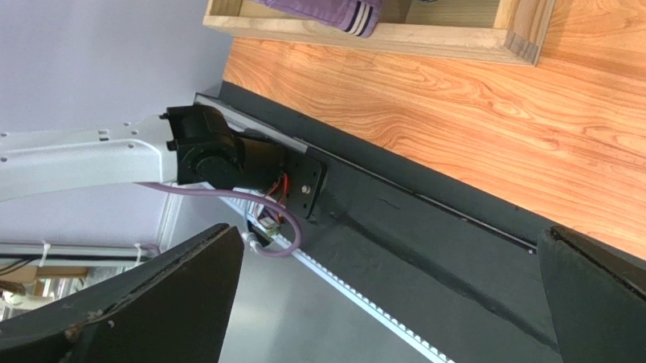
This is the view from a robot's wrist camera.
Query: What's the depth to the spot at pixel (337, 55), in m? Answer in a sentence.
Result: Relative to the camera, the spot at pixel (337, 55) sits at a depth of 0.633 m.
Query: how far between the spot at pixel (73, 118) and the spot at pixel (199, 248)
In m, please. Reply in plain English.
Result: Straight-line distance, the spot at pixel (73, 118) to the spot at pixel (199, 248): 0.810 m.
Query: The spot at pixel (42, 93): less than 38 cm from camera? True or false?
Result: False.
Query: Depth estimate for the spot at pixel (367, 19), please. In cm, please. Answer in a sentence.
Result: From the viewpoint of this photo, the spot at pixel (367, 19) is 49.4 cm away.
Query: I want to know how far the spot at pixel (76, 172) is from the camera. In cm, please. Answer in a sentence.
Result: In camera coordinates, the spot at pixel (76, 172) has a depth of 54.5 cm.
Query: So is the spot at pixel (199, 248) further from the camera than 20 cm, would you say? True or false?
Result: False.
